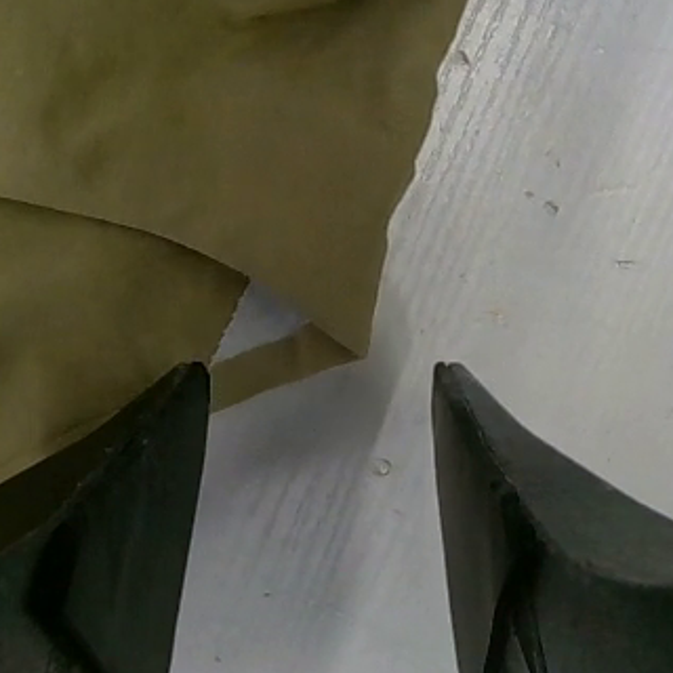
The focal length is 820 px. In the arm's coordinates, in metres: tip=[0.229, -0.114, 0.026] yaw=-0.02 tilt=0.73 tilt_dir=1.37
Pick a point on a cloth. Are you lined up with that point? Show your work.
Cloth: at (49, 72)
Where the gripper would land if lowered vertically: (313, 353)
Gap right in the picture ≈ -0.048 m
Gap up in the picture ≈ 0.054 m
Picture right, in the arm's axes = (cos(yaw), sin(yaw)) = (cos(-0.02), sin(-0.02)) = (1.000, -0.020)
Picture up, in the arm's axes = (-sin(yaw), cos(yaw)) = (0.020, 1.000)
Move = gap right × picture right + gap up × picture up = -0.048 × (1.000, -0.020) + 0.054 × (0.020, 1.000) = (-0.047, 0.055) m
Target = tip + move = (0.229, -0.114) + (-0.047, 0.055) = (0.182, -0.059) m
Length of the move = √((-0.047)² + 0.055²) = 0.072 m
Lined up (within 0.02 m)? 0.072 ≥ 0.02, so no
